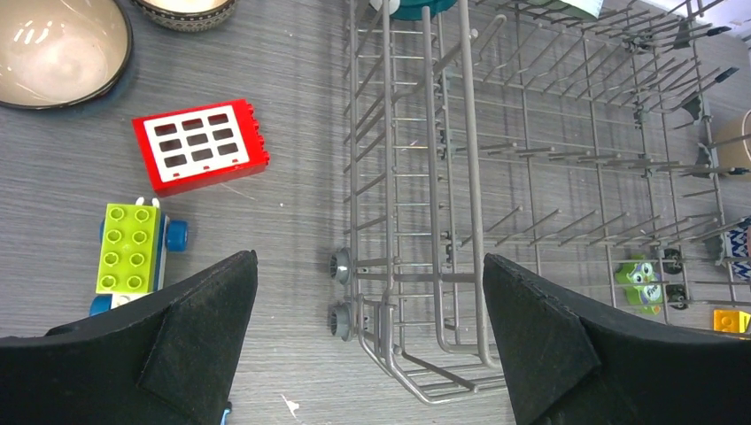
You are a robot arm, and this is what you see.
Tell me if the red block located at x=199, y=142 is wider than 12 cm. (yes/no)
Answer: No
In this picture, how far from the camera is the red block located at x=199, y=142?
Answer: ~33.1 cm
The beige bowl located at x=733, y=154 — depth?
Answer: ~56.5 cm
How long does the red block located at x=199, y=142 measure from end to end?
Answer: ~9.6 cm
